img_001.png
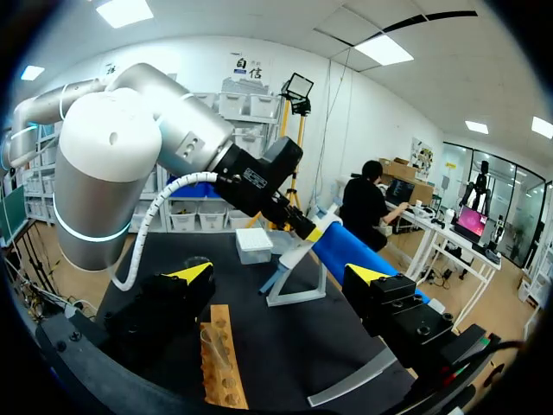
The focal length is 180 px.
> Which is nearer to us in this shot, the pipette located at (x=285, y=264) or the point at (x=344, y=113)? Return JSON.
{"estimate": "pipette located at (x=285, y=264)"}
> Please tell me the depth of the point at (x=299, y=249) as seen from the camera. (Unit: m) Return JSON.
{"estimate_m": 0.305}
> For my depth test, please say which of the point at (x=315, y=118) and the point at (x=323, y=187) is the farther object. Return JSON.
{"estimate": "point at (x=323, y=187)"}
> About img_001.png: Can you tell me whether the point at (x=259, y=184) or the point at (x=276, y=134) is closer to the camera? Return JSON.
{"estimate": "point at (x=259, y=184)"}
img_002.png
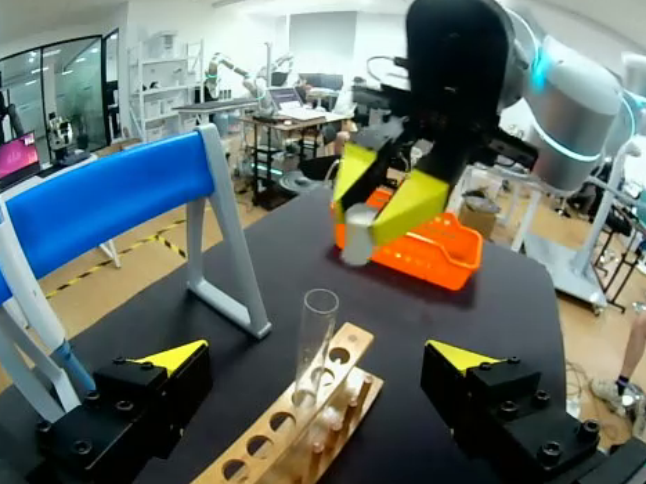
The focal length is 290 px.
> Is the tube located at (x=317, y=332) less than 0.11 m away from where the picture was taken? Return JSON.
{"estimate": false}
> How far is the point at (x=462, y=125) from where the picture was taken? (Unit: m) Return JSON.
{"estimate_m": 0.155}
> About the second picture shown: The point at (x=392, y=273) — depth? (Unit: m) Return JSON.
{"estimate_m": 0.533}
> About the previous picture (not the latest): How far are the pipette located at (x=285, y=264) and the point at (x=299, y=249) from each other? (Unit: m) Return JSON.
{"estimate_m": 0.035}
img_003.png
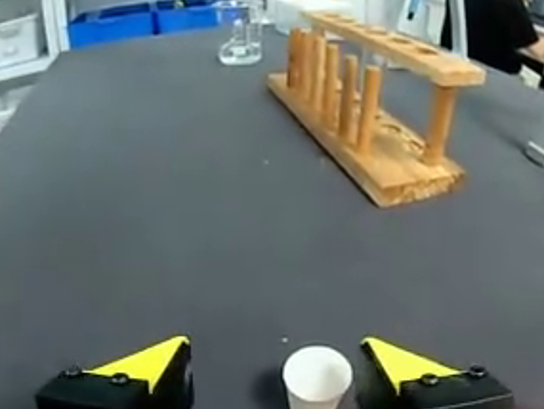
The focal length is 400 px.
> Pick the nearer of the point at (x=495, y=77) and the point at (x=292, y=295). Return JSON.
{"estimate": "point at (x=292, y=295)"}
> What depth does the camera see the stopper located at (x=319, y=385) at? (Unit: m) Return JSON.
{"estimate_m": 0.116}
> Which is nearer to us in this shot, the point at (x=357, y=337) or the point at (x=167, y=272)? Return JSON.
{"estimate": "point at (x=357, y=337)"}
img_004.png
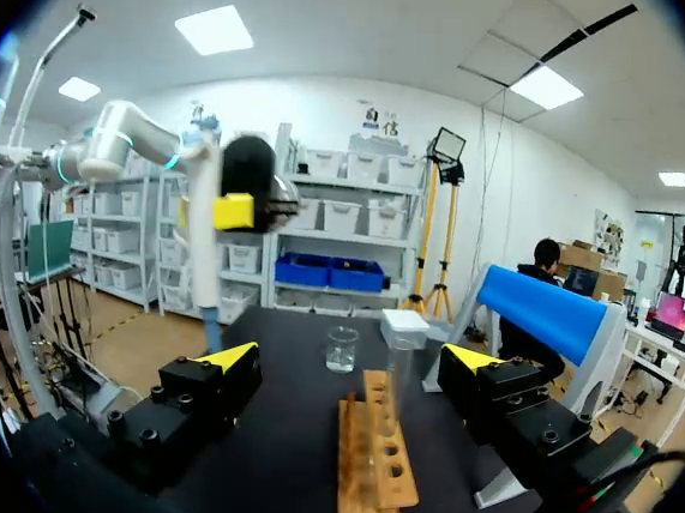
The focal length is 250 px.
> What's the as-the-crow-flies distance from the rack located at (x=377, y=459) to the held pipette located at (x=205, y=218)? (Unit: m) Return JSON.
{"estimate_m": 0.270}
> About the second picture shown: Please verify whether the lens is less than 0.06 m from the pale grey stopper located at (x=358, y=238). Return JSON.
{"estimate": false}
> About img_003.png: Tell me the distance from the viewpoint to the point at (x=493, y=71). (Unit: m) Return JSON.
{"estimate_m": 0.536}
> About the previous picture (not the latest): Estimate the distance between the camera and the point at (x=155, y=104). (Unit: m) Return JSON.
{"estimate_m": 0.396}
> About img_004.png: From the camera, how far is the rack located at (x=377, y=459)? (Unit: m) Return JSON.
{"estimate_m": 0.194}
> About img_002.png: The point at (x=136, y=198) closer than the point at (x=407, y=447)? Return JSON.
{"estimate": true}
